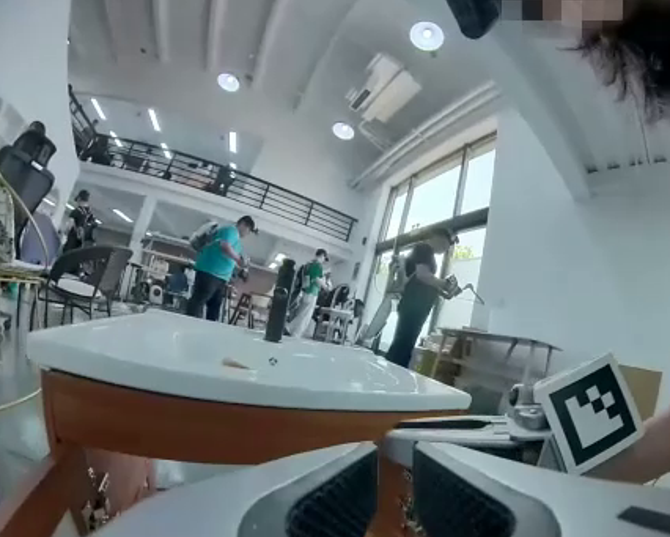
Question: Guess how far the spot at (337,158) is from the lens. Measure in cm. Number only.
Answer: 684

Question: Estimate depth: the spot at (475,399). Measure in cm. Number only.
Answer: 180

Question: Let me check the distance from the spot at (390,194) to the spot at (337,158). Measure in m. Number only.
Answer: 1.92

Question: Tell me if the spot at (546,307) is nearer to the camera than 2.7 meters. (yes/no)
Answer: Yes

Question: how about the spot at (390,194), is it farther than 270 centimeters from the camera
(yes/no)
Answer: Yes

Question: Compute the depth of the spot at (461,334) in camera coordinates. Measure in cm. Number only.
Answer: 216

